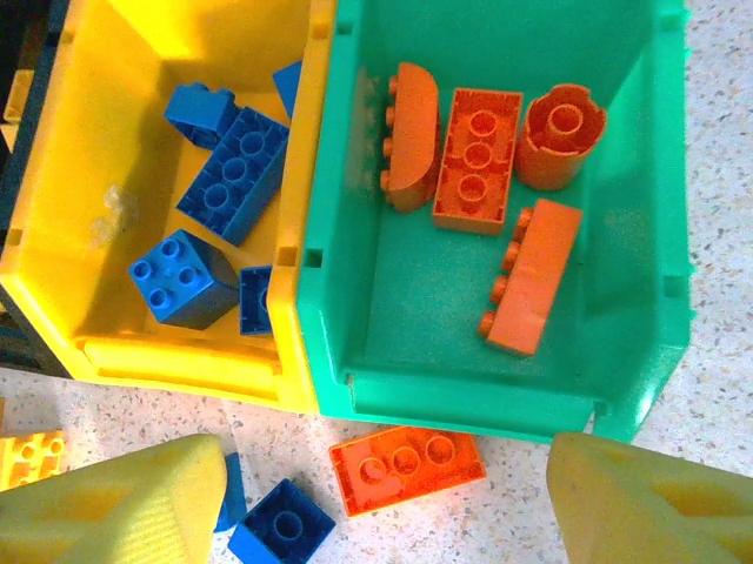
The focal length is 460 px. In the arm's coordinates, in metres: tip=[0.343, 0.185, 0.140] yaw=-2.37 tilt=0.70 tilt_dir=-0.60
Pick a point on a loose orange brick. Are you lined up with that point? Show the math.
Loose orange brick: at (406, 467)
Where the gripper would land if it went straight down: (423, 426)
Gap right in the picture ≈ -0.010 m
Gap up in the picture ≈ -0.019 m
Picture right, in the arm's axes = (cos(yaw), sin(yaw)) = (cos(-2.37), sin(-2.37)) = (-0.717, -0.697)
Picture up, in the arm's axes = (-sin(yaw), cos(yaw)) = (0.697, -0.717)
Move = gap right × picture right + gap up × picture up = -0.010 × (-0.717, -0.697) + (-0.019) × (0.697, -0.717) = (-0.006, 0.021) m
New position = tip + move = (0.343, 0.185) + (-0.006, 0.021) = (0.337, 0.206) m
Distance to move = √((-0.006)² + 0.021²) = 0.022 m
Lined up (within 0.02 m)? 0.022 ≥ 0.02, so no
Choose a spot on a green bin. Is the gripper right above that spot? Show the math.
Green bin: at (471, 405)
Where the gripper would land if it went straight down: (423, 426)
Gap right in the picture ≈ 0.019 m
Gap up in the picture ≈ 0.008 m
Picture right, in the arm's axes = (cos(yaw), sin(yaw)) = (cos(-2.37), sin(-2.37)) = (-0.717, -0.697)
Picture up, in the arm's axes = (-sin(yaw), cos(yaw)) = (0.697, -0.717)
Move = gap right × picture right + gap up × picture up = 0.019 × (-0.717, -0.697) + 0.008 × (0.697, -0.717) = (-0.008, -0.019) m
New position = tip + move = (0.343, 0.185) + (-0.008, -0.019) = (0.335, 0.166) m
Distance to move = √((-0.008)² + (-0.019)²) = 0.021 m
Lined up (within 0.02 m)? 0.021 ≥ 0.02, so no
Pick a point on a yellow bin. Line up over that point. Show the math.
Yellow bin: at (130, 82)
Where the gripper would land if it went straight down: (423, 426)
Gap right in the picture ≈ -0.134 m
Gap up in the picture ≈ 0.160 m
Picture right, in the arm's axes = (cos(yaw), sin(yaw)) = (cos(-2.37), sin(-2.37)) = (-0.717, -0.697)
Picture up, in the arm's axes = (-sin(yaw), cos(yaw)) = (0.697, -0.717)
Move = gap right × picture right + gap up × picture up = -0.134 × (-0.717, -0.697) + 0.160 × (0.697, -0.717) = (0.208, -0.021) m
New position = tip + move = (0.343, 0.185) + (0.208, -0.021) = (0.551, 0.164) m
Distance to move = √(0.208² + (-0.021)²) = 0.209 m
Lined up to begin with (within 0.02 m)? 0.209 ≥ 0.02, so no
